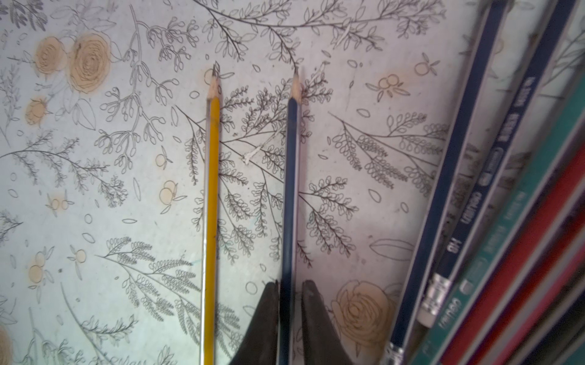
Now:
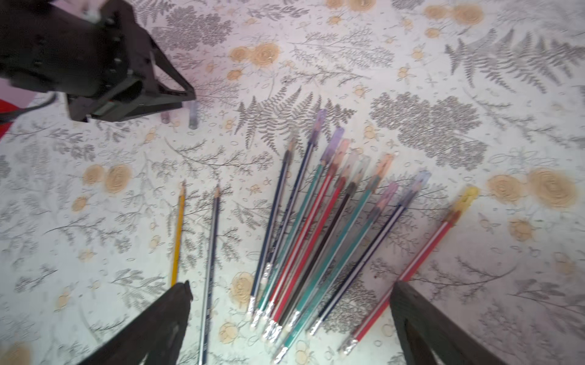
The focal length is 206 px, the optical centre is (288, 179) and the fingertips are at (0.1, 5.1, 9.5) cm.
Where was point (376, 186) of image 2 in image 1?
out of view
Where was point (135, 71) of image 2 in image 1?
out of view
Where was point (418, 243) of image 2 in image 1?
out of view
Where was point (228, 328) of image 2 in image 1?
out of view
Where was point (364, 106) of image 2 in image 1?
out of view
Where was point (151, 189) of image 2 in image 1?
[151, 86]
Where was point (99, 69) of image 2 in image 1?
out of view
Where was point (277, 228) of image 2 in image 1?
[461, 191]
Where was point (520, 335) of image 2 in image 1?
out of view
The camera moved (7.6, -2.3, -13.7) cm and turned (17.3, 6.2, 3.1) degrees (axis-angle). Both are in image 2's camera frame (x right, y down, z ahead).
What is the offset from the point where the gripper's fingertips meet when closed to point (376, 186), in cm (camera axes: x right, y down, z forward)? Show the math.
Match in image 1: out of view, so can't triangulate
Depth ≈ 22.3 cm
Right of the camera = (x - centre x) · depth / focal length = (376 - 288) · 22.3 / 206 = 9.5 cm
Down from the camera = (y - centre y) · depth / focal length = (186 - 179) · 22.3 / 206 = 0.8 cm
Offset = (right, down, depth) - fingertips = (9.5, 0.8, 22.3) - (0.1, 5.1, 9.5) = (9.4, -4.3, 12.8) cm
Between the fingers? no
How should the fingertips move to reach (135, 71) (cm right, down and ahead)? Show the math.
Match in image 1: out of view, so can't triangulate
Depth ≈ 16.1 cm
Right of the camera ≈ -12.1 cm
Down from the camera ≈ -7.9 cm
Offset = (right, down, depth) - fingertips = (-12.1, -7.9, 16.1) - (0.1, 5.1, 9.5) = (-12.2, -13.0, 6.6) cm
Between the fingers? no
